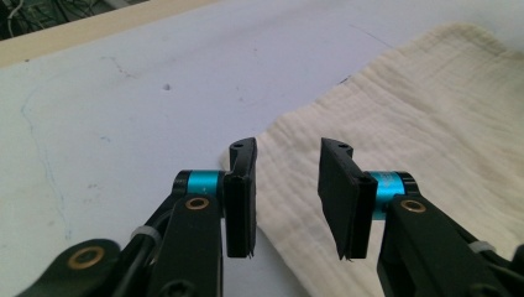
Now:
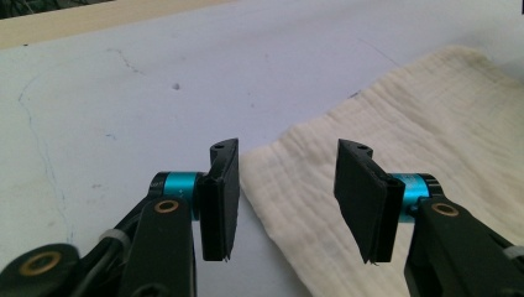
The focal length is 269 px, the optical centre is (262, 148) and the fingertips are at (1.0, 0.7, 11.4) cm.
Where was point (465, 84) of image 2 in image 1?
[463, 60]
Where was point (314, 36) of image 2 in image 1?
[303, 26]
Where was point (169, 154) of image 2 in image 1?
[160, 152]
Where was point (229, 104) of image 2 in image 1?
[218, 100]
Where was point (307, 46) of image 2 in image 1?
[295, 37]
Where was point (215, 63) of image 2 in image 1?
[204, 62]
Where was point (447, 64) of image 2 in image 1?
[444, 42]
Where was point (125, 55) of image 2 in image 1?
[118, 61]
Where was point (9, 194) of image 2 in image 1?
[13, 198]
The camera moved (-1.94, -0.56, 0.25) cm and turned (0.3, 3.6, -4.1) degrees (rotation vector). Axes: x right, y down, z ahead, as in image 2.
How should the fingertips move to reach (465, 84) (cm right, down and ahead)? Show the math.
In image 1: (463, 60)
Lens distortion: small
With the camera's turn undone = (463, 60) rotated by (-0.3, -3.6, 4.1) degrees = (443, 79)
Parallax in x = 443 - 465 = -22 px
Pixels from centre = 443 - 262 = 181 px
Depth = (focal length · move right - pixels from centre · move ahead) / parallax = (269 · (-1.94) - 181 · 0.25) / (-22) = (-521.86 - 45.25) / (-22) = -567.11 / (-22) = 25.8 cm
Right of the camera ≈ 19.7 cm
Down from the camera ≈ -6.2 cm
Offset = (right, down, depth) - fingertips = (19.7, -6.2, 25.8) - (1.0, 0.7, 11.4) = (18.7, -6.9, 14.4) cm
Between the fingers? no
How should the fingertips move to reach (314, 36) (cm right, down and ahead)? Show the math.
In image 1: (303, 26)
Lens distortion: small
With the camera's turn undone = (303, 26) rotated by (-0.3, -3.6, 4.1) degrees = (294, 31)
Parallax in x = 294 - 314 = -20 px
Pixels from centre = 294 - 262 = 32 px
Depth = (focal length · move right - pixels from centre · move ahead) / parallax = (269 · (-1.94) - 32 · 0.25) / (-20) = (-521.86 - 8) / (-20) = -529.86 / (-20) = 26.5 cm
Right of the camera = (x - centre x) · depth / focal length = (314 - 262) · 26.5 / 269 = 5.1 cm
Down from the camera = (y - centre y) · depth / focal length = (36 - 148) · 26.5 / 269 = -11.0 cm
Offset = (right, down, depth) - fingertips = (5.1, -11.0, 26.5) - (1.0, 0.7, 11.4) = (4.1, -11.7, 15.1) cm
Between the fingers? no
